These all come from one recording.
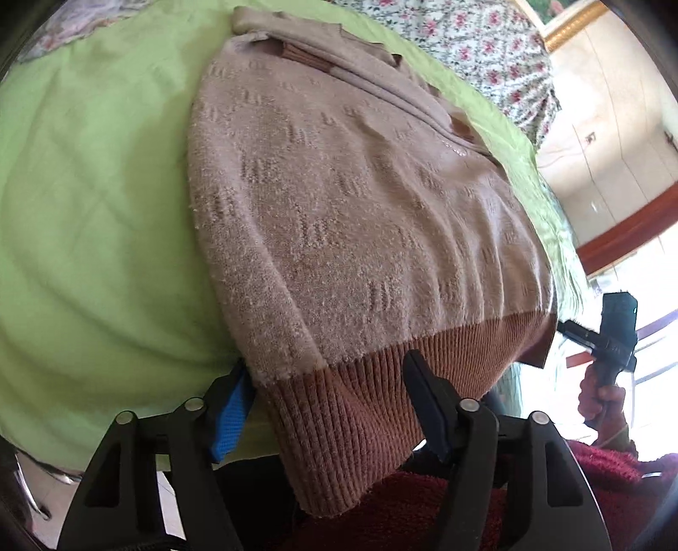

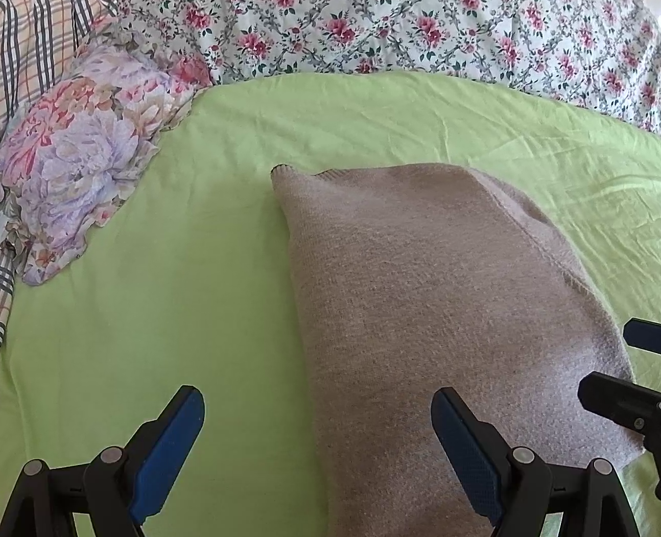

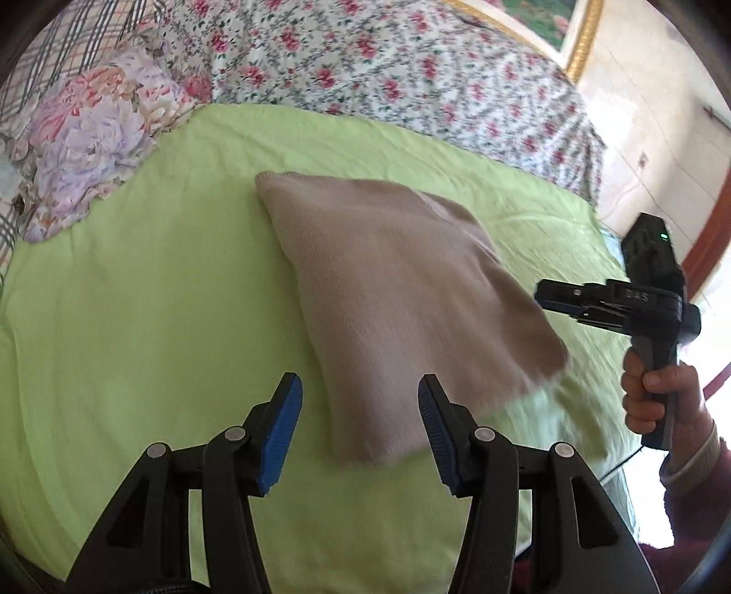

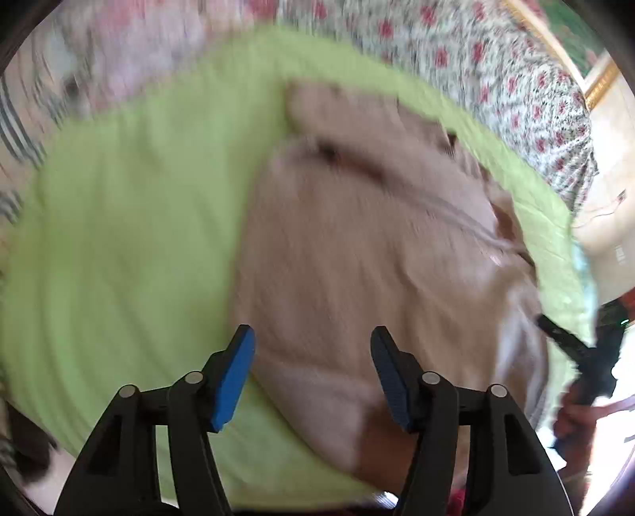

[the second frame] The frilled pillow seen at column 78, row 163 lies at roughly 0.32m from the camera.
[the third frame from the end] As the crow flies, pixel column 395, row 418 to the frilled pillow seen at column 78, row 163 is 0.47m.
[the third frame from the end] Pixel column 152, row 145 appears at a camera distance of 0.42m.
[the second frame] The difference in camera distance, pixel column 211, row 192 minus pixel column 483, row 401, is 0.20m.
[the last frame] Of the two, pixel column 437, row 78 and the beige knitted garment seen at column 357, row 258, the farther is pixel column 437, row 78.
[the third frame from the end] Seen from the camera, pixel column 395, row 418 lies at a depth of 0.14m.
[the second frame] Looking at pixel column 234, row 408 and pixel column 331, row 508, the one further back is pixel column 234, row 408.
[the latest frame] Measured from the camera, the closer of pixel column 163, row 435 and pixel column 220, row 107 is pixel column 163, row 435.
